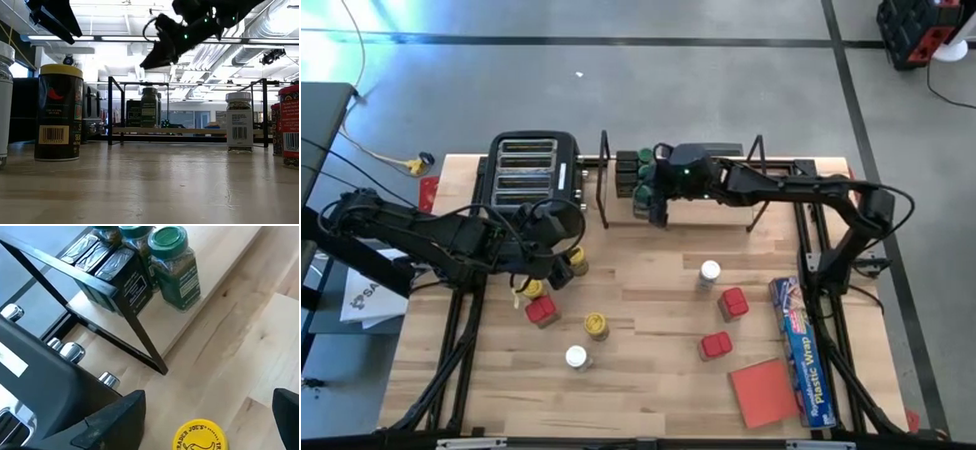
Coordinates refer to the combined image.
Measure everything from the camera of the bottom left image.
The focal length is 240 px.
Input: Tell me the along-axis distance from the gripper's tips to the yellow-lidded jar seen at (200, 448). No need to be exact.
Output: 7 centimetres
